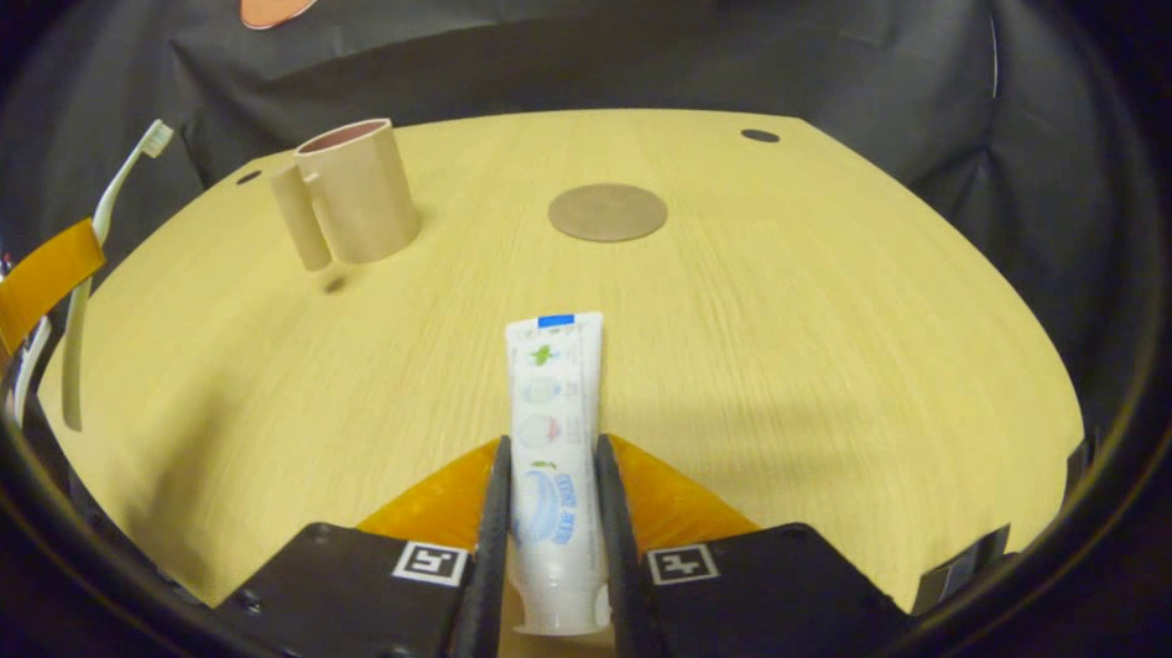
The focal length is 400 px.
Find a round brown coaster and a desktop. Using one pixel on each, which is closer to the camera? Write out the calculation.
Round brown coaster: pixel (609, 212), depth ~ 30.2 cm
Desktop: pixel (819, 340), depth ~ 18.3 cm
Comparison: 18.3 < 30.2
Closer: desktop
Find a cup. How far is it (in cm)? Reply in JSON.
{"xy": [355, 191], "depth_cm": 23.7}
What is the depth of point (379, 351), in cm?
20.3
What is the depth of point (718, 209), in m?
0.30
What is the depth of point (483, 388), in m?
0.18
